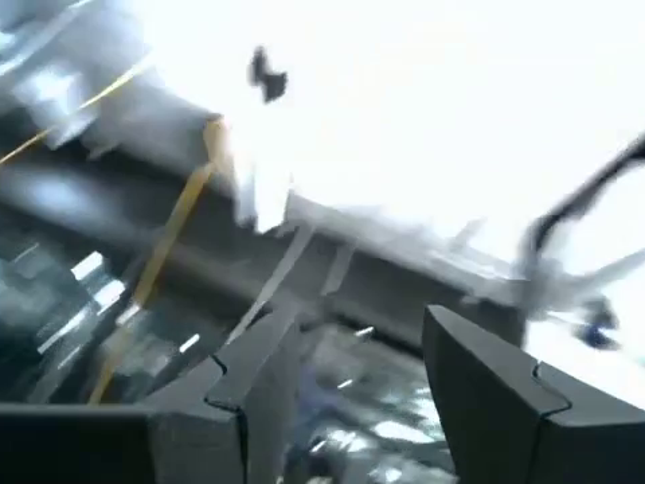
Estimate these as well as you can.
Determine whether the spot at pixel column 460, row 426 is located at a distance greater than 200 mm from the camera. no
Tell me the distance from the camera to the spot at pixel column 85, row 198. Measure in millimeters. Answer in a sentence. The spot at pixel column 85, row 198 sits about 2199 mm away.
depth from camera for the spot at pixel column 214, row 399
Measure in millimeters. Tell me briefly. About 60 mm from the camera.
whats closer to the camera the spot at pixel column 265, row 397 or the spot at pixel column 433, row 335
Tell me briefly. I'd say the spot at pixel column 265, row 397.
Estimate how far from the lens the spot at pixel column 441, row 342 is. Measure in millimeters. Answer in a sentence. The camera is 93 mm from the spot at pixel column 441, row 342.
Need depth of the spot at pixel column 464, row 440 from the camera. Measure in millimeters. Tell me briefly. It's roughly 85 mm from the lens.
